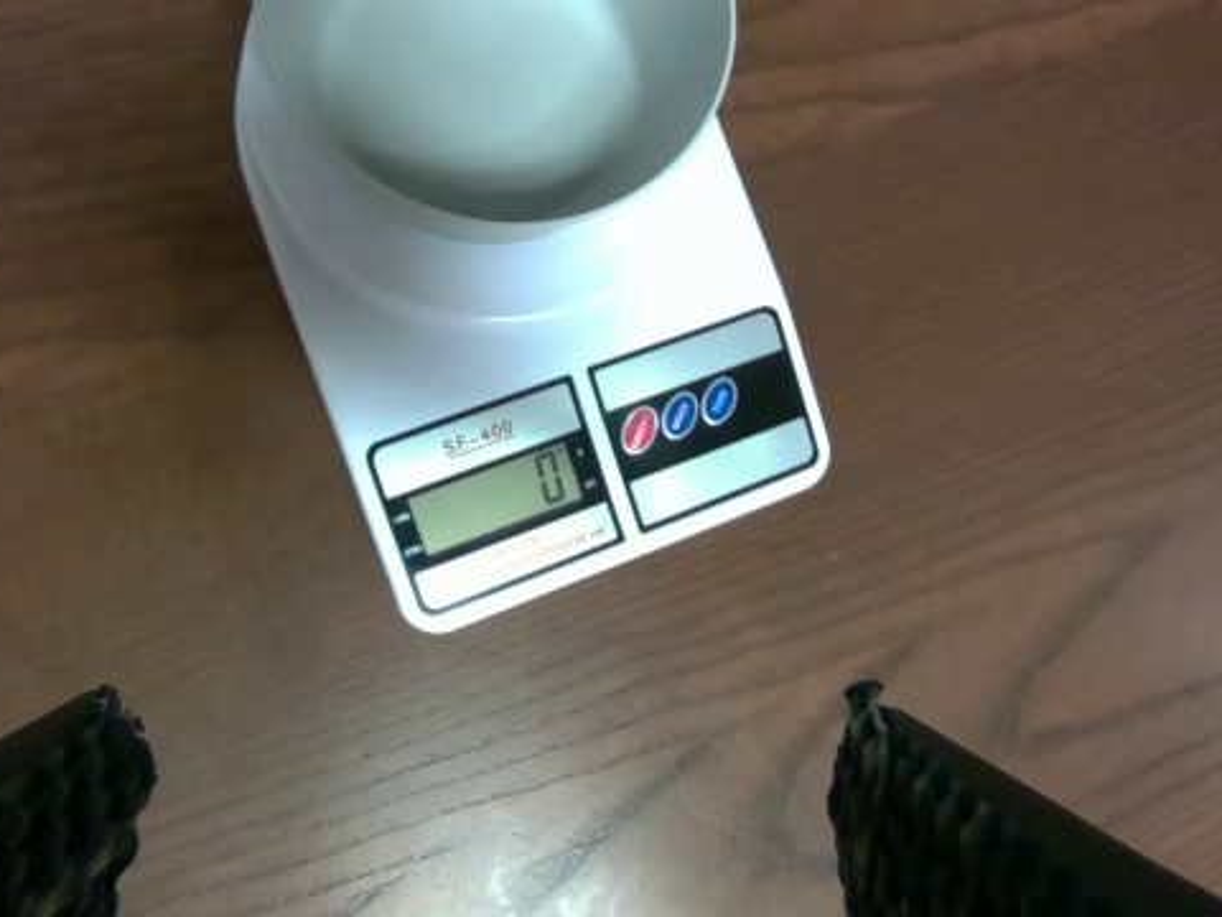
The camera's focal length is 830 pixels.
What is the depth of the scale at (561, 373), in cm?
26.9
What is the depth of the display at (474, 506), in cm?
25.7
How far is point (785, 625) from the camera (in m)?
0.285
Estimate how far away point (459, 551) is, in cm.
25.3
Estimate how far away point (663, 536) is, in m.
0.266
